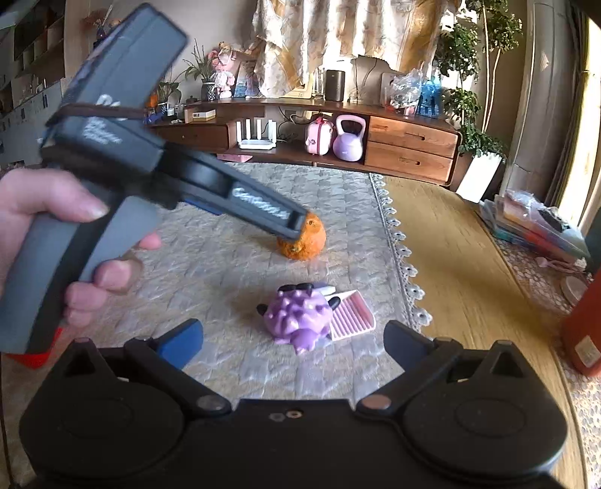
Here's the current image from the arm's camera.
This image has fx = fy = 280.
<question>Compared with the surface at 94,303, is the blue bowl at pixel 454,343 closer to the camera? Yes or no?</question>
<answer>Can't see any blue bowl.</answer>
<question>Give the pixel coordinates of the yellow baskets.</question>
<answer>No yellow baskets in this image.</answer>
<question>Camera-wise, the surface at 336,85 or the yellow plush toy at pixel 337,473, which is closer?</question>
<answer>Yellow plush toy not visible.</answer>
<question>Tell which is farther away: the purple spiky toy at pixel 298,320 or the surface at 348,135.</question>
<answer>The surface at 348,135.</answer>
